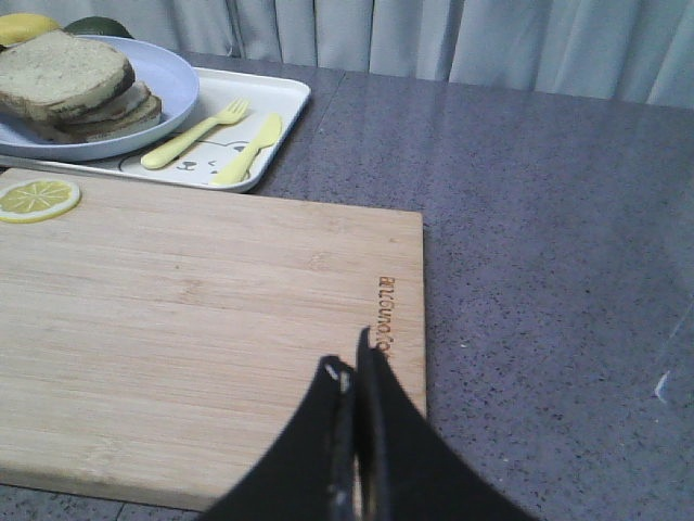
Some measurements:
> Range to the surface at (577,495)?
249 mm
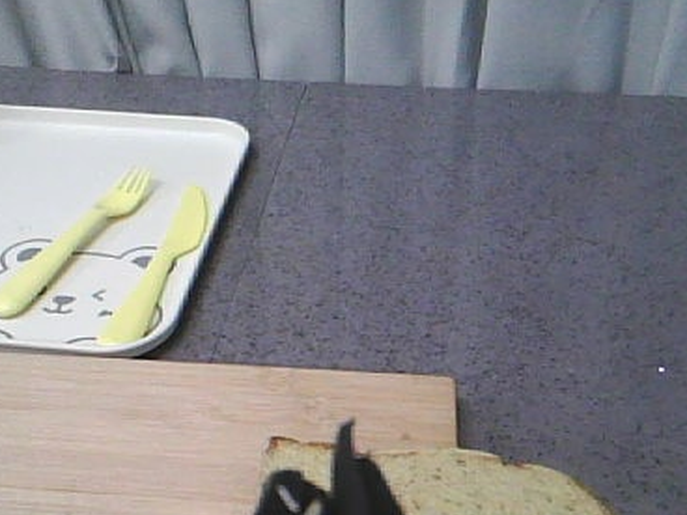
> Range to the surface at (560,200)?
606 mm
